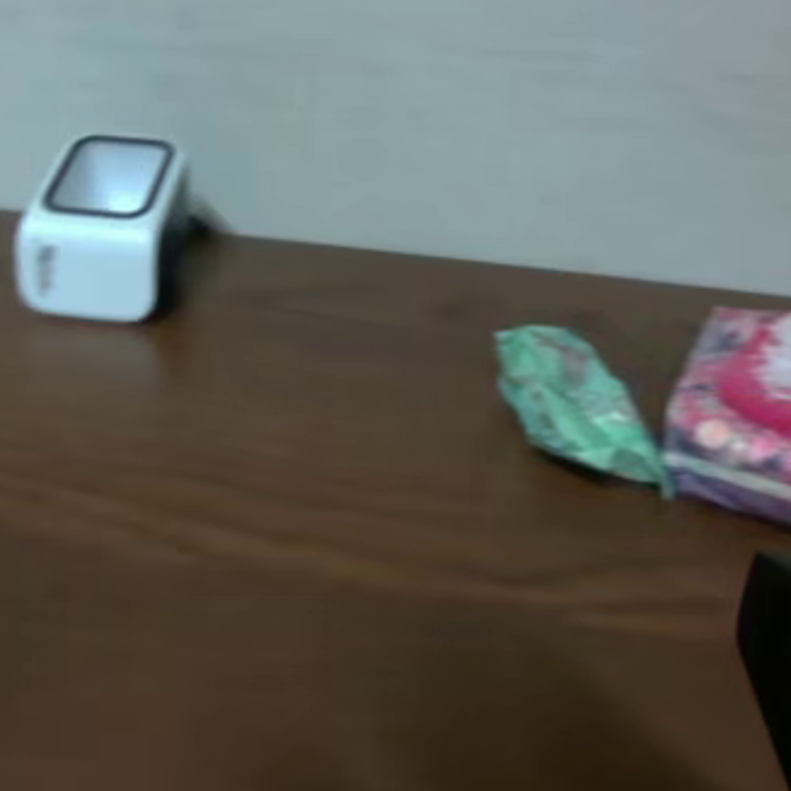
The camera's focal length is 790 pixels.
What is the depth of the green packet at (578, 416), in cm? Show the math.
Actual size ≈ 5.3 cm
Opposite edges: (533, 443), (625, 389)
Size in pixels = sqrt((625 - 533)^2 + (443 - 389)^2) = 107 px
Depth = focal length * actual size / size in pixels = 790 * 5.3 / 107 = 39.1 cm
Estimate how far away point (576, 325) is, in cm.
52.3
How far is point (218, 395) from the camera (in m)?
0.432
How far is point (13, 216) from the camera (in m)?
0.639
